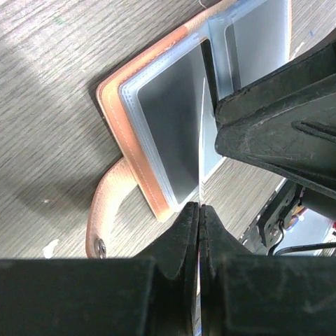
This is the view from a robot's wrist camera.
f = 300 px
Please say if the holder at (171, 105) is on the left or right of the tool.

left

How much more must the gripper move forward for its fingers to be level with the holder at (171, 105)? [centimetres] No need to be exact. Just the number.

4

